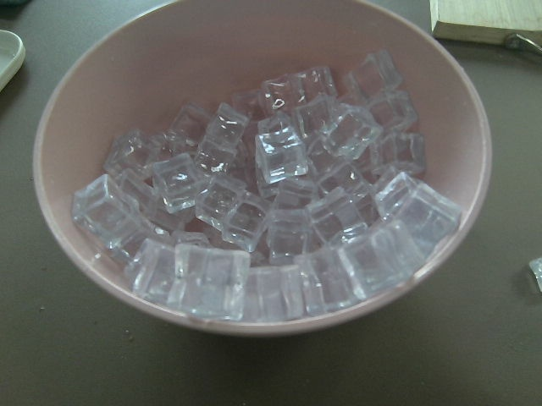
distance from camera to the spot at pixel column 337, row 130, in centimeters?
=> approx. 22 centimeters
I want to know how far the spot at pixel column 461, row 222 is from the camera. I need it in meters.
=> approx. 0.16 meters
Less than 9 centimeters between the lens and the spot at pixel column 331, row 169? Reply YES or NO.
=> NO
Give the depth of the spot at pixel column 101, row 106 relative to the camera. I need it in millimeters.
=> approx. 213 millimeters
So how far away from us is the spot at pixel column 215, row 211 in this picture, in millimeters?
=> approx. 225 millimeters
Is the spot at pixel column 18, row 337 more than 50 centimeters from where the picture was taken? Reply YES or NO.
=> NO
